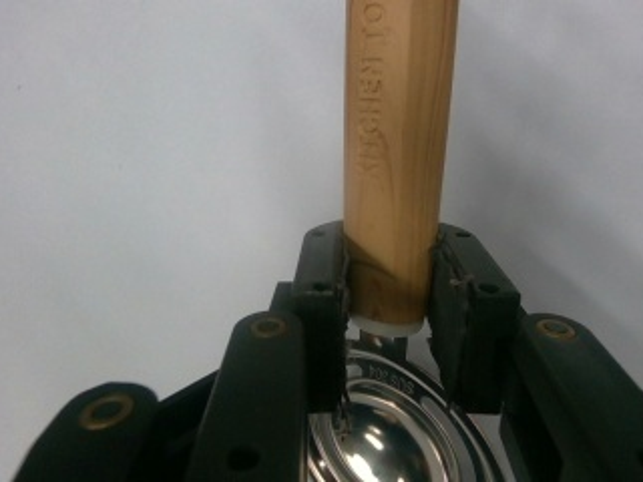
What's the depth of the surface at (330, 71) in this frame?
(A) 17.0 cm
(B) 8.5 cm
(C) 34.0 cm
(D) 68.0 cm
(A)
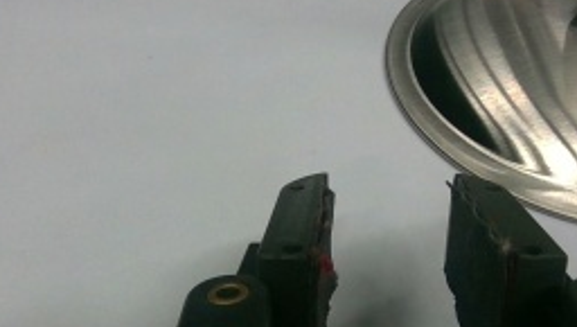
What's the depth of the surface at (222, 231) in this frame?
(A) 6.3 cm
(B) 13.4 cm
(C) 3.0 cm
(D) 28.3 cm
(B)
